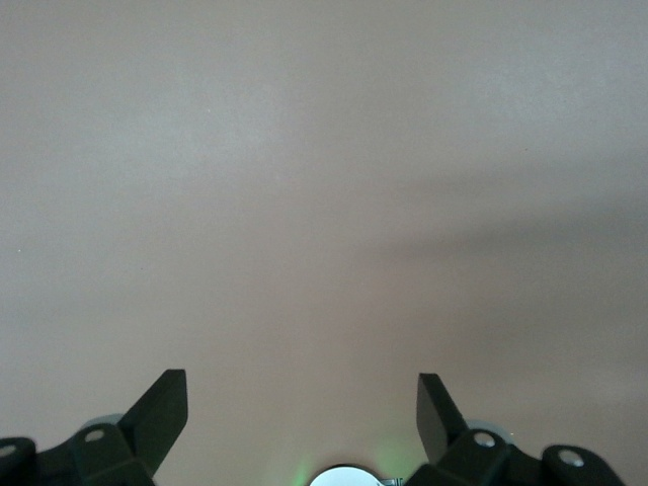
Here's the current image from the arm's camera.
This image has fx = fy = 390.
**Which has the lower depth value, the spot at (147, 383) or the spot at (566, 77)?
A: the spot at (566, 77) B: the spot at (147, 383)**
A: the spot at (566, 77)

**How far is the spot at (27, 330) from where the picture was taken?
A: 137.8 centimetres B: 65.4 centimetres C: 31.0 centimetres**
B: 65.4 centimetres

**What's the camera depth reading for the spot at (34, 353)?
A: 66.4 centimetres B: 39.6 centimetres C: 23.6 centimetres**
A: 66.4 centimetres

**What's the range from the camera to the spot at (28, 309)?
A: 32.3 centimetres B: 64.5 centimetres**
B: 64.5 centimetres

